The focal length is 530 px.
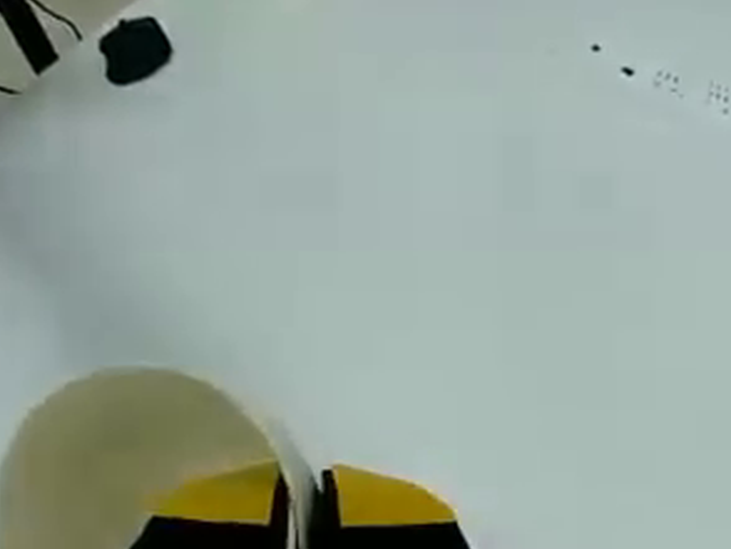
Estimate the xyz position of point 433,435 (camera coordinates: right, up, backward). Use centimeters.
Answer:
(3.0, -6.9, -21.4)

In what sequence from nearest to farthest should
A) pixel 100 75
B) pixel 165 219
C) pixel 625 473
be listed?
pixel 625 473
pixel 165 219
pixel 100 75

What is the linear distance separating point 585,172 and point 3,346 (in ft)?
1.179

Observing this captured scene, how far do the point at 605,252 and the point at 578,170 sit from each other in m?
0.058

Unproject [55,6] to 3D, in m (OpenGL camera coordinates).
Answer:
(-1.740, 1.508, -2.305)

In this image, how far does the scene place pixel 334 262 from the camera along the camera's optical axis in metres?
0.268

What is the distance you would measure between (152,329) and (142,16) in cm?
38.9

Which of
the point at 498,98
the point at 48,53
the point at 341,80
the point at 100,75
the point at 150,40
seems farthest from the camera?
the point at 48,53

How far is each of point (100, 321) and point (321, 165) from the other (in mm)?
158

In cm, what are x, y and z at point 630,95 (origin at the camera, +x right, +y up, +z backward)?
(18.6, 11.6, -31.2)

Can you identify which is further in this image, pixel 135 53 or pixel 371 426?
pixel 135 53

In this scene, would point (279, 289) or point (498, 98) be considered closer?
point (279, 289)

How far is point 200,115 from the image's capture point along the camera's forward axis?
351 mm

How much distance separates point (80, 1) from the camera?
7.403 ft

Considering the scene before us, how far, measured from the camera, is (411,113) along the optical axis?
12.74 inches

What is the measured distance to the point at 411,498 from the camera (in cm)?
10.2

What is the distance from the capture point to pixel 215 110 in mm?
351

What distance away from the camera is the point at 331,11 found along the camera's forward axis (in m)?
0.411

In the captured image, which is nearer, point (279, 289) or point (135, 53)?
point (279, 289)

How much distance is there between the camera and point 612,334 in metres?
0.227

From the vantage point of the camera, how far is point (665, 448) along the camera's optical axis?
0.194 m

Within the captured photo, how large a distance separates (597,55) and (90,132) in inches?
15.68

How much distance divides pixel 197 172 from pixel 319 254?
11.0 cm
